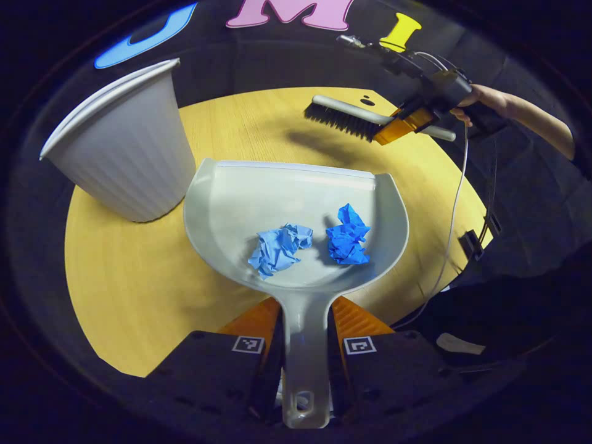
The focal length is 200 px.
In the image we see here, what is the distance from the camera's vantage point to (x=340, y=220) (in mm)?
165

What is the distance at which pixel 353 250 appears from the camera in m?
0.148

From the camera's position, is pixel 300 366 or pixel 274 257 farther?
pixel 274 257

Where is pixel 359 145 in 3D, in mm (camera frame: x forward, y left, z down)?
(282, -100, -139)

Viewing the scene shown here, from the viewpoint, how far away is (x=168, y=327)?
15.1 cm

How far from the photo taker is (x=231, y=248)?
0.151 m

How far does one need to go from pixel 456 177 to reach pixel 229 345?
45.3 cm

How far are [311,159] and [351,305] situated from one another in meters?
0.214

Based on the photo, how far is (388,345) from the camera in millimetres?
62

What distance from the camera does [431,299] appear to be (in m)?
0.197

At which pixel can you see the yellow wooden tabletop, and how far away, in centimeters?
[145, 278], 17.0 centimeters

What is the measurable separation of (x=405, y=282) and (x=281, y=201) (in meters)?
0.180

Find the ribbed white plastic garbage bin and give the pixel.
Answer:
(126, 148)

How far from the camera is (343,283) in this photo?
0.138m

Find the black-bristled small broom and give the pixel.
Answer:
[341, 120]

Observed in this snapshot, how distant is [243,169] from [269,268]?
0.328ft

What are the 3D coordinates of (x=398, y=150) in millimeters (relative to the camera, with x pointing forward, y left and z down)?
(294, -178, -144)

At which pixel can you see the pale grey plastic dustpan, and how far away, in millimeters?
[255, 197], 164 millimeters

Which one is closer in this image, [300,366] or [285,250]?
[300,366]

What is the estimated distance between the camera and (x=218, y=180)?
0.538ft
